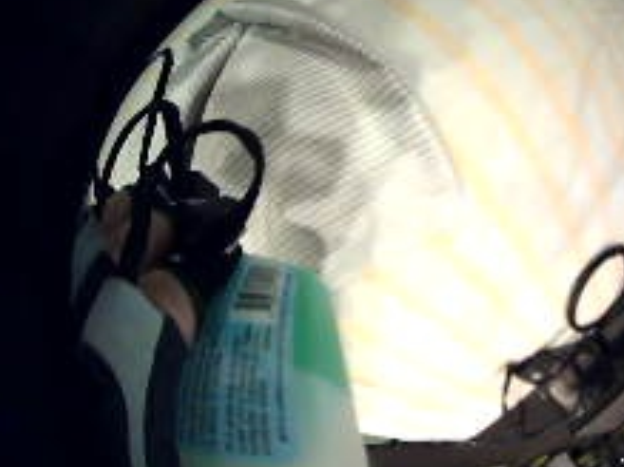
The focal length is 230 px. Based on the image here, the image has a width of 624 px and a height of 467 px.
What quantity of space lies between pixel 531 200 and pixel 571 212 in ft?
0.187

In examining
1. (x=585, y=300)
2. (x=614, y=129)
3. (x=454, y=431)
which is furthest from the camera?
(x=454, y=431)

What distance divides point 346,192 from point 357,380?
8.82 inches

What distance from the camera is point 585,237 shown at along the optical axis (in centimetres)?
12.3

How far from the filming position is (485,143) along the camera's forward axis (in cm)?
14.9

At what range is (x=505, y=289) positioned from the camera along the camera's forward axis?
0.170 metres

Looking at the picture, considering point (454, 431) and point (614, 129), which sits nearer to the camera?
point (614, 129)

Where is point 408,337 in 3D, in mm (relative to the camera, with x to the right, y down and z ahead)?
(96, 111, 216)

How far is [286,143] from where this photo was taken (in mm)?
184

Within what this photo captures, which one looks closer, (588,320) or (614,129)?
(614,129)

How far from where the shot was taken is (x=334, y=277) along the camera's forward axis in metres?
0.214

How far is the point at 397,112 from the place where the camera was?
0.477 feet

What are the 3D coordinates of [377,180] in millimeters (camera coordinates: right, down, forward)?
(45, -39, 166)

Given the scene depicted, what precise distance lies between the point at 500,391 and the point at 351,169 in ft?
1.182

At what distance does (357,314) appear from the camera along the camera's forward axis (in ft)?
0.730

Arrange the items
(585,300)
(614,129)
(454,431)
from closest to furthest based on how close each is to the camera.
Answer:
(614,129)
(585,300)
(454,431)

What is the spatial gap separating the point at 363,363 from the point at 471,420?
0.813 ft

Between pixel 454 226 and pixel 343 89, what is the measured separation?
0.147 meters

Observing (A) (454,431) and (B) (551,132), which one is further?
(A) (454,431)

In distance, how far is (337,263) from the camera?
0.210 metres

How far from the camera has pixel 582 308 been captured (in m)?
0.145

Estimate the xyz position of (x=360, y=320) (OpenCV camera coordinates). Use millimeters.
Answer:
(45, 87, 224)

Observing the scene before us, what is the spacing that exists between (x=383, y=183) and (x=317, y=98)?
0.085 metres
